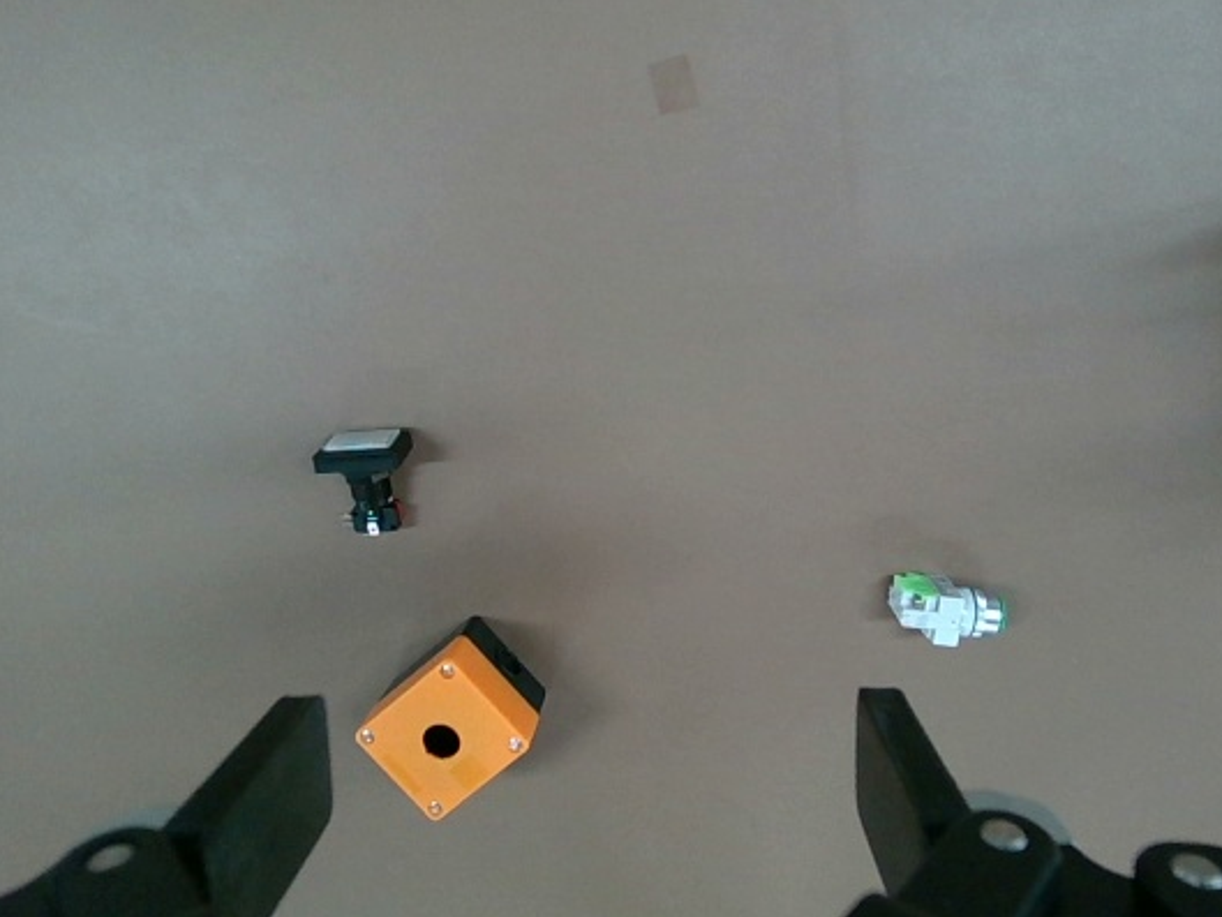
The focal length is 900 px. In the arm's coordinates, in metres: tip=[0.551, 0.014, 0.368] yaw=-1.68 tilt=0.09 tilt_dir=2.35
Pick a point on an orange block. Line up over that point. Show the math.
Orange block: at (458, 717)
Spot straight below the gripper: (672, 380)
Offset right in the image ≈ -0.121 m
Offset up in the image ≈ -0.176 m
Image right, in the arm's axes = (cos(yaw), sin(yaw)) = (cos(-1.68), sin(-1.68)) = (-0.109, -0.994)
Image up, in the arm's axes = (-sin(yaw), cos(yaw)) = (0.994, -0.109)
Move = offset right * image right + offset up * image up = -0.121 * (-0.109, -0.994) + (-0.176) * (0.994, -0.109) = (-0.162, 0.139) m
Goal = tip + move = (0.551, 0.014) + (-0.162, 0.139) = (0.389, 0.153) m
Distance to move = sqrt((-0.162)^2 + 0.139^2) = 0.213 m
Lined up already (within 0.02 m)? 0.213 >= 0.02, so no
